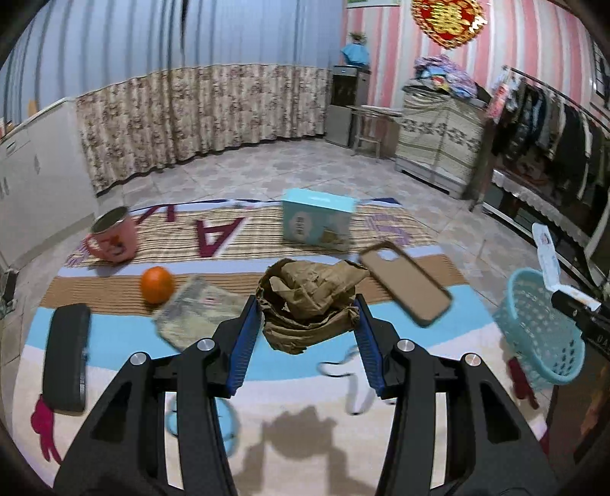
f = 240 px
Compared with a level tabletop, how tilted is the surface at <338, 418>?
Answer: About 0 degrees
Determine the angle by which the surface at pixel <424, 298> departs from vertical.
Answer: About 89 degrees
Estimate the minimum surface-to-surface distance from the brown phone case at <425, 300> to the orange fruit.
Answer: About 26.1 cm
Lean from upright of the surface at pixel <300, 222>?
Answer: About 1 degree
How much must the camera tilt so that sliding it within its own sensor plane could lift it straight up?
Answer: About 39 degrees
